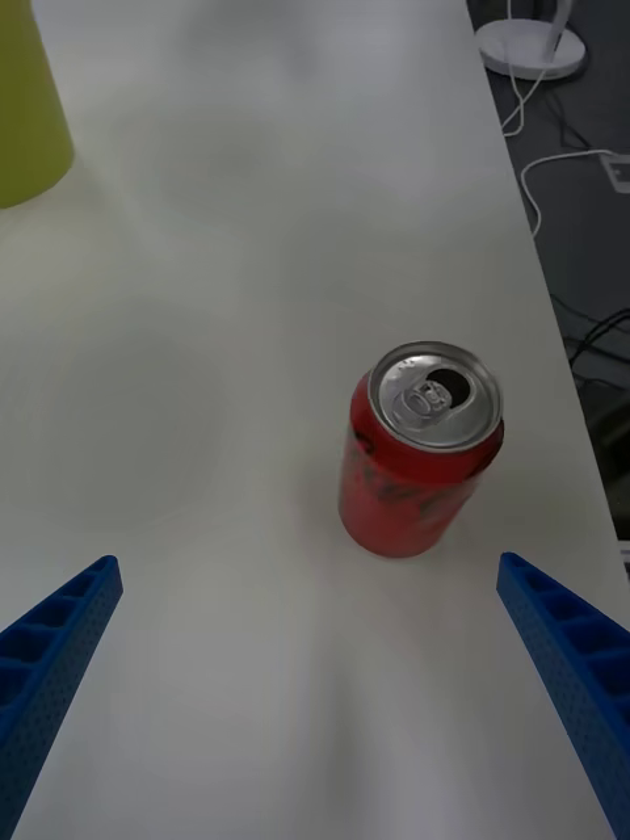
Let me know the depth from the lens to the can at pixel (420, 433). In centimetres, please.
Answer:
20.6 cm
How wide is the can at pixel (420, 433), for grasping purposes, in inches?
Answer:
2.5 in
